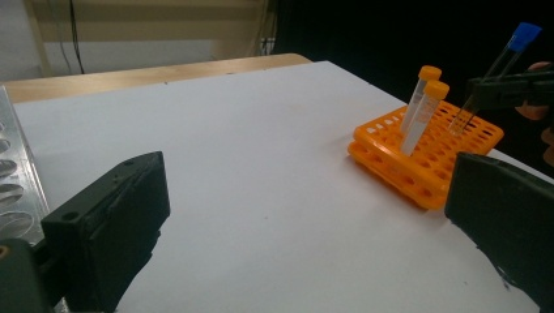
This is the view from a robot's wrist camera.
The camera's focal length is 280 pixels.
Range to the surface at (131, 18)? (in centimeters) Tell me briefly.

The camera sees the surface at (131, 18) at a depth of 138.2cm.

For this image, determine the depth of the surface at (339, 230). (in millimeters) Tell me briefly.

In this image, the depth of the surface at (339, 230) is roughly 277mm.

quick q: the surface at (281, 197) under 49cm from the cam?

yep

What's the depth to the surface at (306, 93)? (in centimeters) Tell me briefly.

The camera sees the surface at (306, 93) at a depth of 50.7cm.

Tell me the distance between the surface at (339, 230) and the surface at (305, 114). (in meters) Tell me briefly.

The distance of the surface at (339, 230) from the surface at (305, 114) is about 0.220m.

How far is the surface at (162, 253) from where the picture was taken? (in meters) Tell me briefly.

The camera sees the surface at (162, 253) at a depth of 0.221m.

